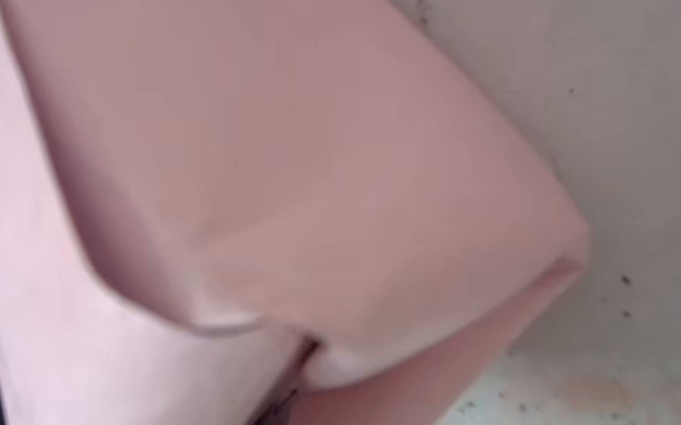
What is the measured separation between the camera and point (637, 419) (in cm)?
10.0

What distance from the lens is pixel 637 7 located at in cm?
9.0

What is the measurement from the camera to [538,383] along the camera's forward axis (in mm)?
112

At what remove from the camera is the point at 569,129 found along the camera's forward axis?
9.9 centimetres

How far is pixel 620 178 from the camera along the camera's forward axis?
0.095 metres

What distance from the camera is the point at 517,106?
105 millimetres

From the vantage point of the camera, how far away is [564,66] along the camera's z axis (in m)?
0.098

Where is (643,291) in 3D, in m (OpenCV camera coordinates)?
(0.050, 0.013, 0.096)

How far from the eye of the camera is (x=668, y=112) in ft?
0.294

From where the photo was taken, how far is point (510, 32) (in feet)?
0.339

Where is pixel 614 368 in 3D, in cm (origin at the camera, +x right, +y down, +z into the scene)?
(4.8, 2.6, 10.1)
